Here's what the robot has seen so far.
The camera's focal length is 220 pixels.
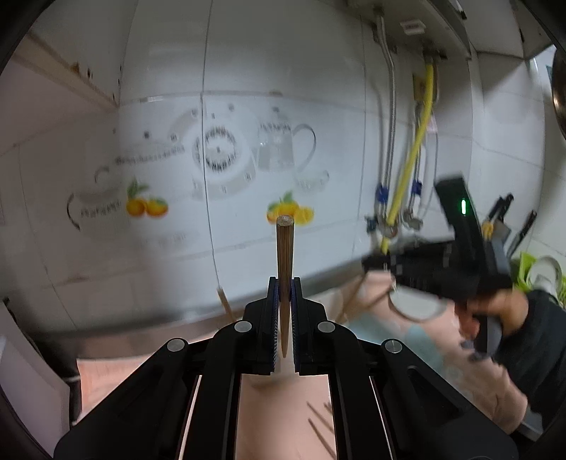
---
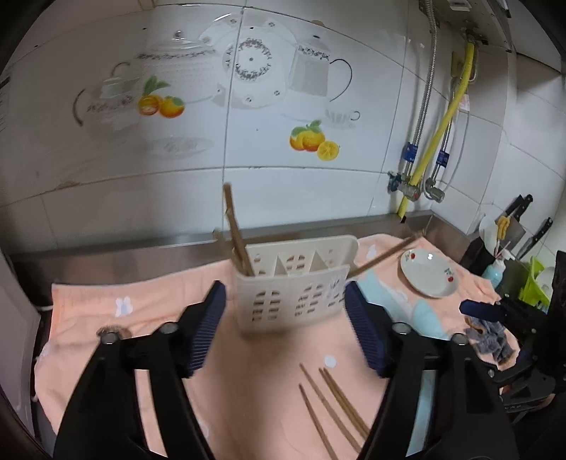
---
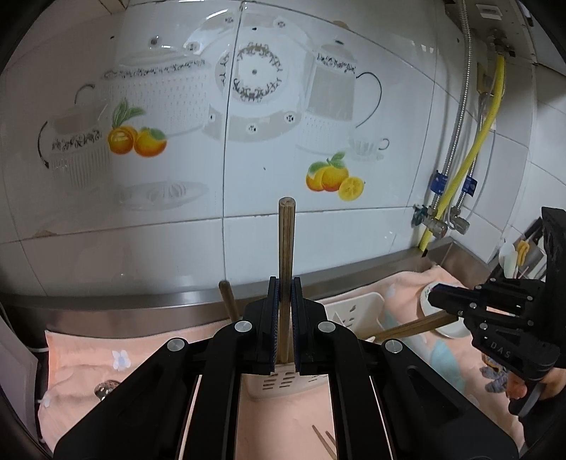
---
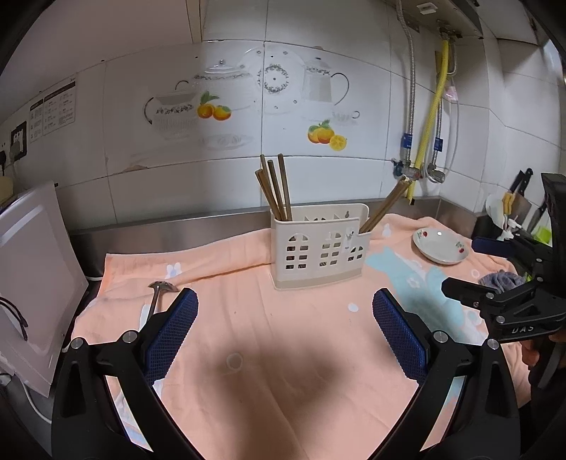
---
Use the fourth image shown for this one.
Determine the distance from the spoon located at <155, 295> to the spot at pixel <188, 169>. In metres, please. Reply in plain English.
A straight line from the spoon located at <155, 295> to the spot at pixel <188, 169> would be 0.242m long.
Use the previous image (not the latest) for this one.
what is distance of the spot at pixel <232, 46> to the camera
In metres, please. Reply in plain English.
The z-distance from the camera to the spot at pixel <232, 46> is 0.151m.
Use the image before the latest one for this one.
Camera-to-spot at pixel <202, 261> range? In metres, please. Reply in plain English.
The camera's distance to the spot at pixel <202, 261> comes out to 0.264m.
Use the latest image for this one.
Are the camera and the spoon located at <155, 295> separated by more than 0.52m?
no
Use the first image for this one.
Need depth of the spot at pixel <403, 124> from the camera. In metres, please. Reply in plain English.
The depth of the spot at pixel <403, 124> is 0.466m.
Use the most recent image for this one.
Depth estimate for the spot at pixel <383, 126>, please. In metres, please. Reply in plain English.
The spot at pixel <383, 126> sits 0.472m from the camera.
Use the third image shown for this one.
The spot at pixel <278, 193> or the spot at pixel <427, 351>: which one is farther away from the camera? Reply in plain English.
Comparing the spot at pixel <278, 193> with the spot at pixel <427, 351>, the object at greater depth is the spot at pixel <427, 351>.
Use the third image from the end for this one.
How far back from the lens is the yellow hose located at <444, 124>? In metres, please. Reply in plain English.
The camera is separated from the yellow hose located at <444, 124> by 0.349m.
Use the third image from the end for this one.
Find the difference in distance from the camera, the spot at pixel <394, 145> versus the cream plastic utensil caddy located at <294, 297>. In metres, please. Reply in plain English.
The distance from the camera to the spot at pixel <394, 145> minus the distance to the cream plastic utensil caddy located at <294, 297> comes out to 0.131m.
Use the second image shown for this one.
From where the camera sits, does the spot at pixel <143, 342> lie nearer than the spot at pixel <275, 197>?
yes
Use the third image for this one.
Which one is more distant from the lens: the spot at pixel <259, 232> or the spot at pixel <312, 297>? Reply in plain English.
Out of the spot at pixel <259, 232> and the spot at pixel <312, 297>, the one further from the camera is the spot at pixel <312, 297>.
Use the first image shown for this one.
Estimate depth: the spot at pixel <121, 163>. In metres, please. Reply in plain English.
Looking through the camera, the spot at pixel <121, 163> is about 0.227m away.
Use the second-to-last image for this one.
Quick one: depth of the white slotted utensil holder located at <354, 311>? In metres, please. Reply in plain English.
Along the camera's viewing axis, the white slotted utensil holder located at <354, 311> is 0.285m out.
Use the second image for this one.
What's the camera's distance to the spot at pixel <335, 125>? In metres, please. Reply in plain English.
The camera sees the spot at pixel <335, 125> at a depth of 0.334m.
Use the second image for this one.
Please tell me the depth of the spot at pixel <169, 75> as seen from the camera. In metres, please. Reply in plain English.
Seen from the camera, the spot at pixel <169, 75> lies at a depth of 0.197m.
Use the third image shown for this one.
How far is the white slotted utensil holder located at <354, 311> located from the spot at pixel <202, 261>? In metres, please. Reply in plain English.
In the real scene, the white slotted utensil holder located at <354, 311> and the spot at pixel <202, 261> are separated by 0.219m, point to point.
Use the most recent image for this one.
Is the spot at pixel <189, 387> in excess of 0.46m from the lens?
no
